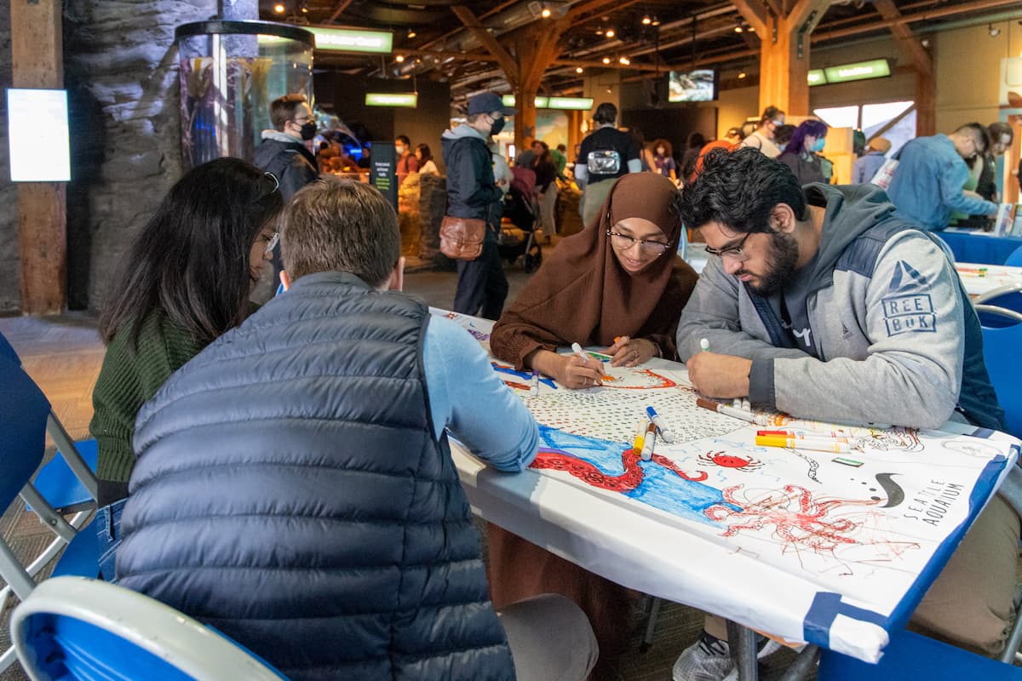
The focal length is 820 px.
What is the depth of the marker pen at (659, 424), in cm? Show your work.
Edges: (646, 407), (671, 443)
Real size across the view ~ 9.5 cm
Size in pixels = sqrt((671 - 646)**2 + (443 - 407)**2) = 44 px
Depth = focal length * real size / size in pixels = 820 * 9.5 / 44 = 177.0 cm
